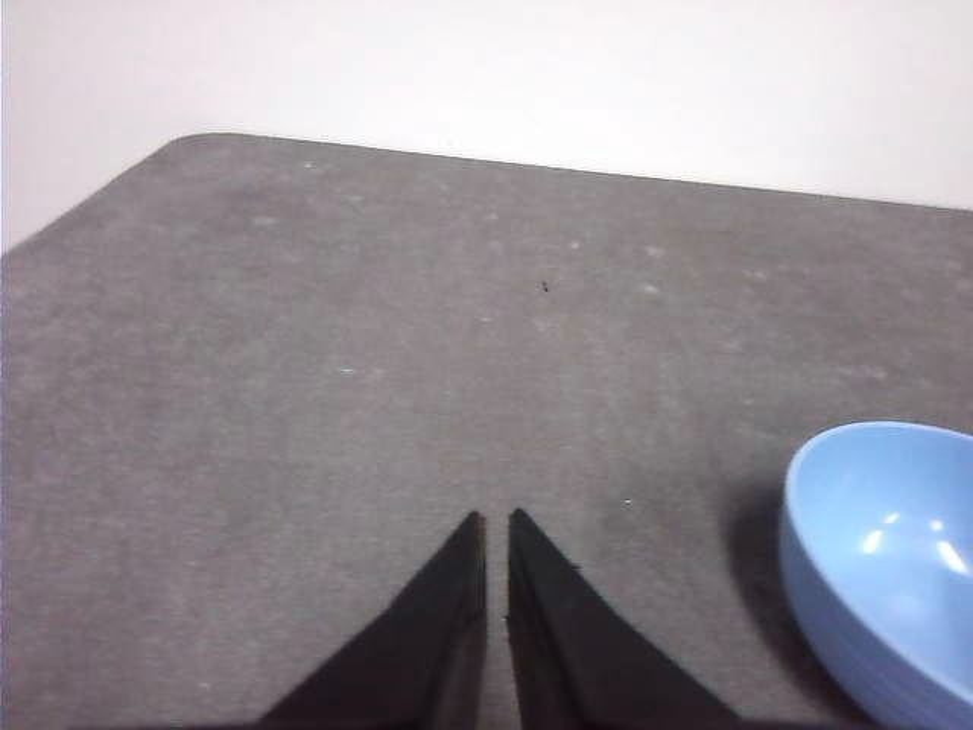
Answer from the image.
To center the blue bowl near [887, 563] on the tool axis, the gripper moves 159 mm to the right and 105 mm down.
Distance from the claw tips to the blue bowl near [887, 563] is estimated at 232 mm.
